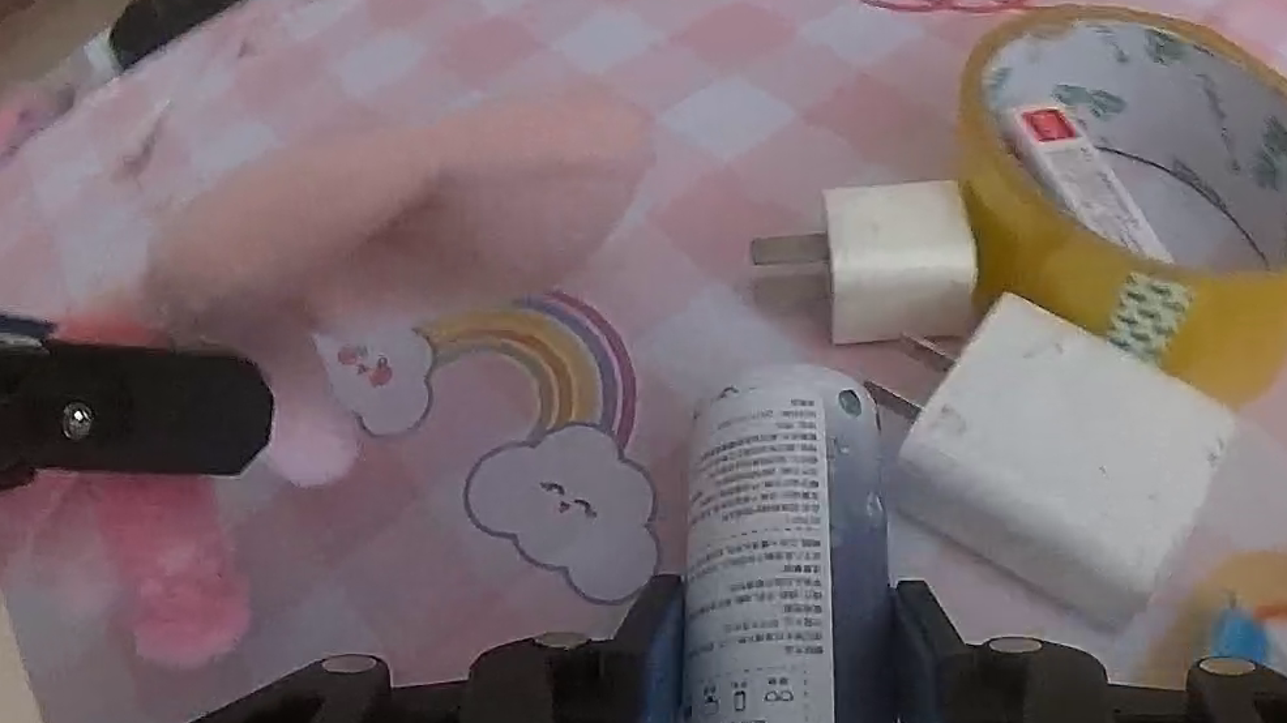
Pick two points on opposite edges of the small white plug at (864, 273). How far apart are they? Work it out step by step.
Actual size ≈ 3.1 cm
Endpoints: (858, 187), (869, 341)
Size in the image = √((869 − 858)² + (341 − 187)²) = 154 px
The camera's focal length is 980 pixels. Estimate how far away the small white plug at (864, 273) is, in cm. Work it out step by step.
Distance from the camera = focal length × actual size ÷ size in the image = 980 × 3.1 ÷ 154 = 19.7 cm
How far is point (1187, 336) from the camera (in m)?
0.17
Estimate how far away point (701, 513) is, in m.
0.13
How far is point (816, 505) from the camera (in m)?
0.13
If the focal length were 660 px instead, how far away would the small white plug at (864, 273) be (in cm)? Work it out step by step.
Distance from the camera = focal length × actual size ÷ size in the image = 660 × 3.1 ÷ 154 = 13.3 cm
